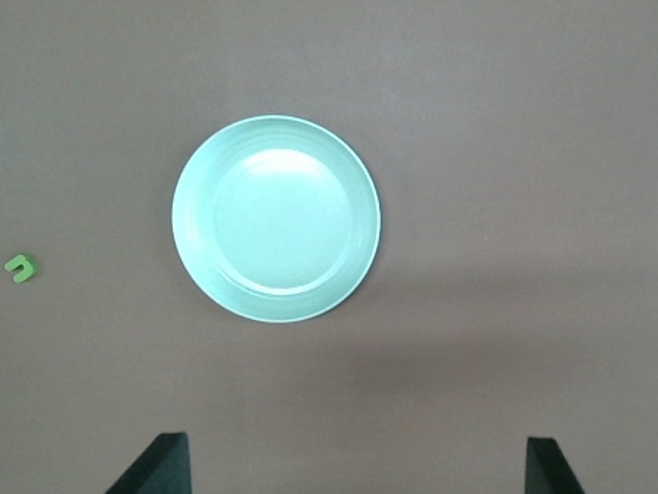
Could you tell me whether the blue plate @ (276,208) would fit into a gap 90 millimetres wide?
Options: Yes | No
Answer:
No
